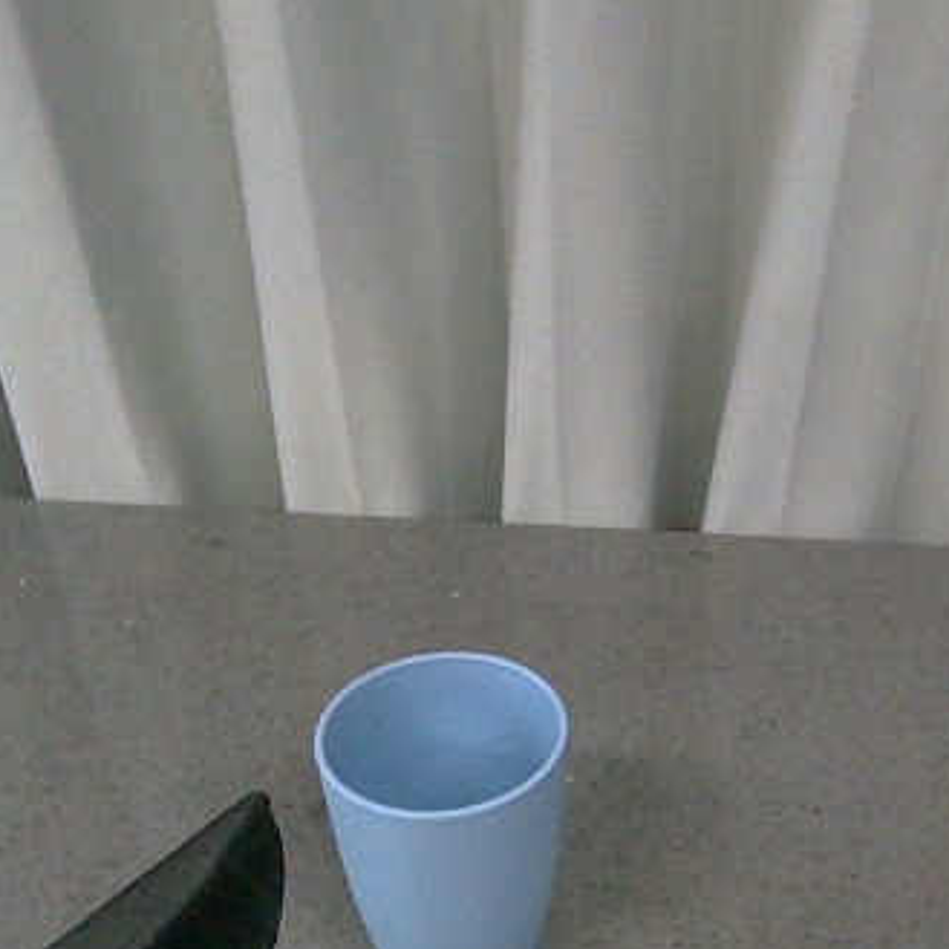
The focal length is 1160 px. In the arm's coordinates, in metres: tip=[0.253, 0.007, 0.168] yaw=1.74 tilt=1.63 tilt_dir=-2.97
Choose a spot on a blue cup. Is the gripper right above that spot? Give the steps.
Blue cup: pixel (445, 817)
Going straight down, the gripper lands: below the image
Error right in the image ≈ -0.061 m
Error up in the image ≈ 0.184 m
Image right, in the arm's axes = (cos(yaw), sin(yaw)) = (cos(1.74), sin(1.74)) = (-0.168, 0.986)
Image up, in the arm's axes = (-sin(yaw), cos(yaw)) = (-0.986, -0.168)
Move = error right × image right + error up × image up = -0.061 × (-0.168, 0.986) + 0.184 × (-0.986, -0.168) = (-0.171, -0.091) m
Goal = tip + move = (0.253, 0.007) + (-0.171, -0.091) = (0.082, -0.084) m
Distance to move = √((-0.171)² + (-0.091)²) = 0.194 m
Lined up (within 0.02 m)? 0.194 ≥ 0.02, so no
